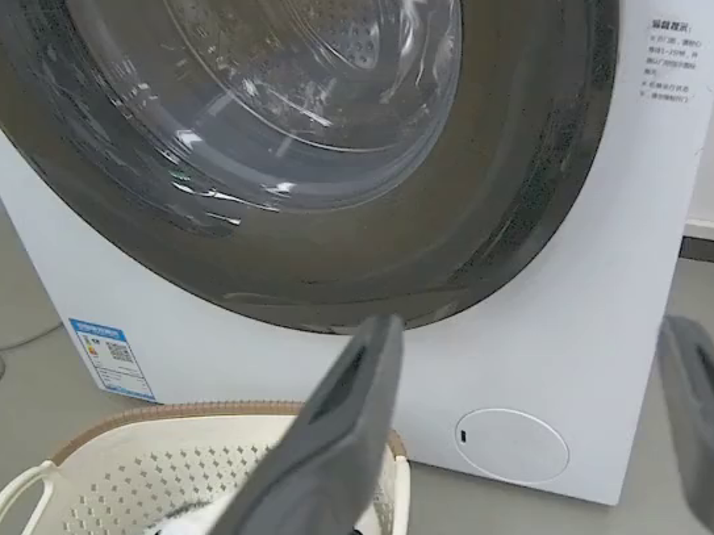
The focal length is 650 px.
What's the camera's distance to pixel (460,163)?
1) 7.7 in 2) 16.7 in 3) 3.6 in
2

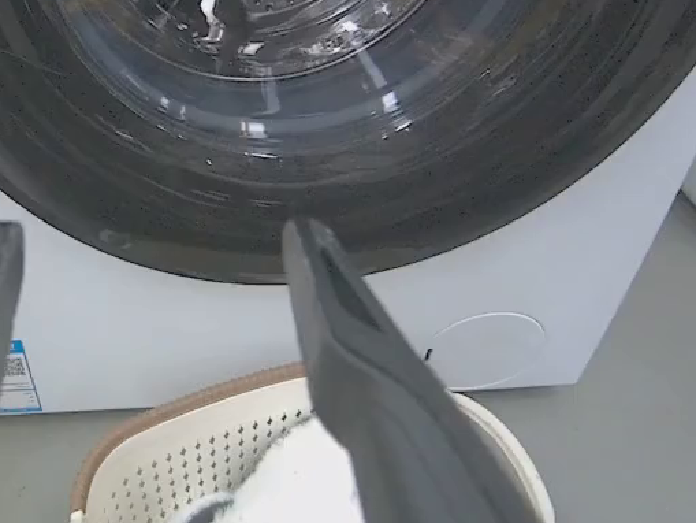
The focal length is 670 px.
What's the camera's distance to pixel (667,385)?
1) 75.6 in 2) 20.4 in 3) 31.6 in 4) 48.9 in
3

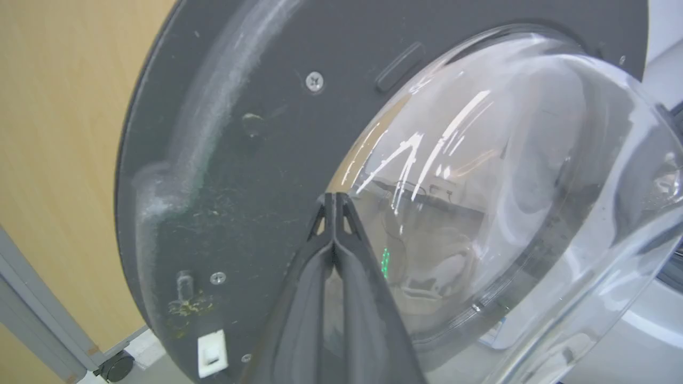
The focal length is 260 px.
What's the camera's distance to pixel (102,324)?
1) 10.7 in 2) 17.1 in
2

